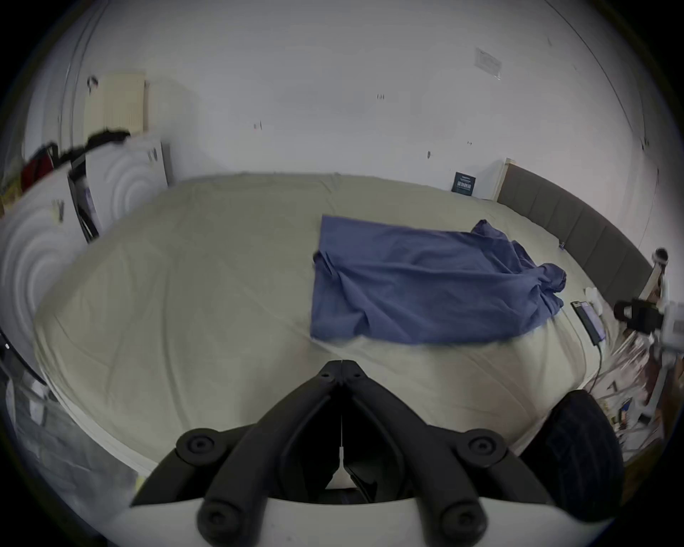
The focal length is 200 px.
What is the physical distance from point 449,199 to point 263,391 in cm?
84.2

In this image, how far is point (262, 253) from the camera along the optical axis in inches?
11.98

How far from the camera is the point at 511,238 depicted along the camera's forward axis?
0.545 meters

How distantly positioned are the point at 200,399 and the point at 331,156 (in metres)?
1.166

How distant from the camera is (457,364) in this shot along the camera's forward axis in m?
0.203

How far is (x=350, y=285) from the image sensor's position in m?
0.266

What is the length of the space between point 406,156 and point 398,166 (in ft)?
0.260

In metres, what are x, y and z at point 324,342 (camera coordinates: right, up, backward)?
(-0.019, -0.074, -0.212)

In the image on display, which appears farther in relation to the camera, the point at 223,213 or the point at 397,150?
the point at 397,150

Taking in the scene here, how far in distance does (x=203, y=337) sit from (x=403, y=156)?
1.232 meters

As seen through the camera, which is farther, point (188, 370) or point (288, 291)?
point (288, 291)

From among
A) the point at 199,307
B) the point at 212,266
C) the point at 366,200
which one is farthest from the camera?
the point at 366,200

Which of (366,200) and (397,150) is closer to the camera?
(366,200)

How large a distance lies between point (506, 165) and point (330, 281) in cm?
153.6

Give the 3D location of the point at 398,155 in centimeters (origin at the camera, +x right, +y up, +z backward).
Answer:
(32.6, 68.6, -101.4)

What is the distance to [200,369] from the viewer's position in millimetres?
161

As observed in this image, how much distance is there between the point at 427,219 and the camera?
50.0cm

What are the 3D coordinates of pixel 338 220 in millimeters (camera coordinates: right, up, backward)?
(-8, 106, -392)

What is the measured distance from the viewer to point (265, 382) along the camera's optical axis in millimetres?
170

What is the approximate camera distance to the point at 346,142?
37.71 inches

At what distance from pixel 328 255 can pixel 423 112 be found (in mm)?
1116

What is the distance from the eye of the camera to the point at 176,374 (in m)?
0.149

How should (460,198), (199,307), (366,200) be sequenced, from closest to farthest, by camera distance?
(199,307), (366,200), (460,198)
